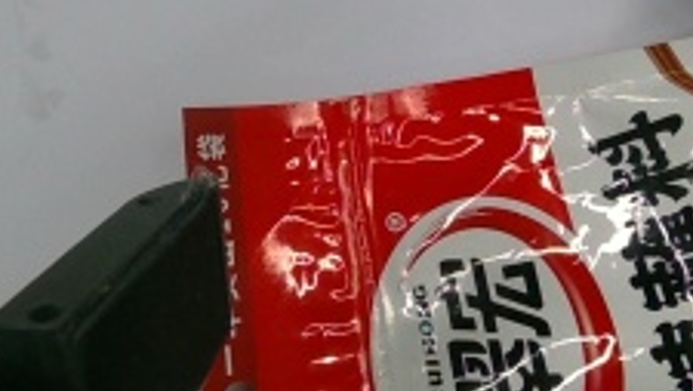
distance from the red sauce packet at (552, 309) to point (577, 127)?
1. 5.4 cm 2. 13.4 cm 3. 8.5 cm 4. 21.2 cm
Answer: 1
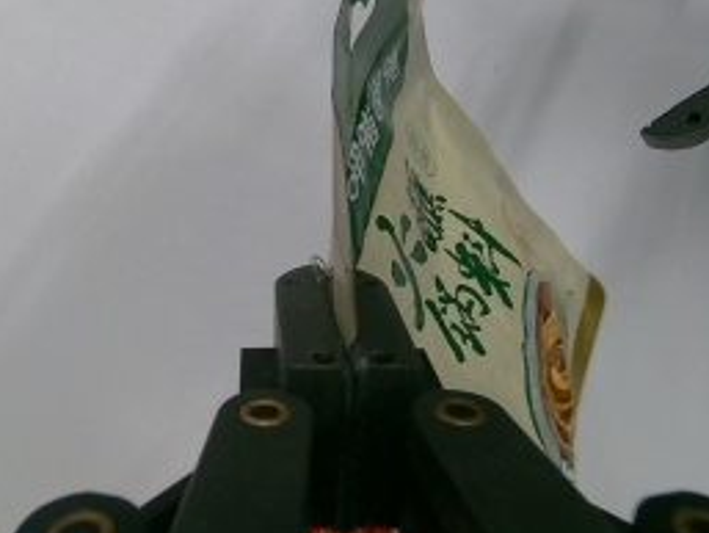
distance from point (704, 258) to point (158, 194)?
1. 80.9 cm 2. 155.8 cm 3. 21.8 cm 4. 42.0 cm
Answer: 3
